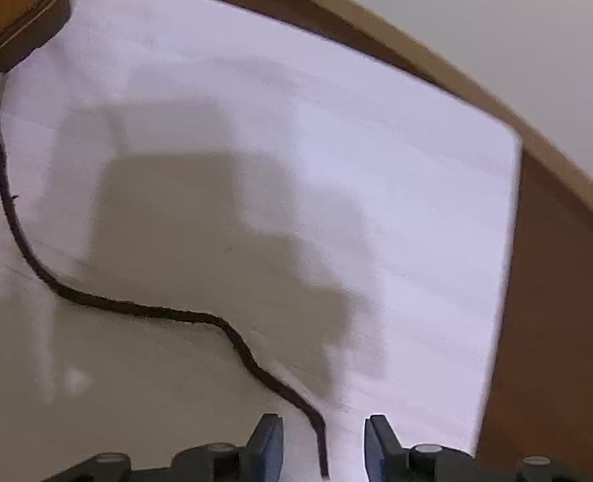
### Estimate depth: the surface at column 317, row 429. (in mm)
That's 243 millimeters.

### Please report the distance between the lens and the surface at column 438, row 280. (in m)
The camera is 0.307 meters from the surface at column 438, row 280.

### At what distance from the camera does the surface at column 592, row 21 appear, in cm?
The surface at column 592, row 21 sits about 108.6 centimeters away.

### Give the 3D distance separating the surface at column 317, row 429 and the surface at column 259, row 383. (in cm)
roughly 3.9 centimeters

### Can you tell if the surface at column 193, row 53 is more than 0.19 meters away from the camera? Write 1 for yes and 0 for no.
1

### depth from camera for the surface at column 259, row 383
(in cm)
25.0 centimeters, roughly.

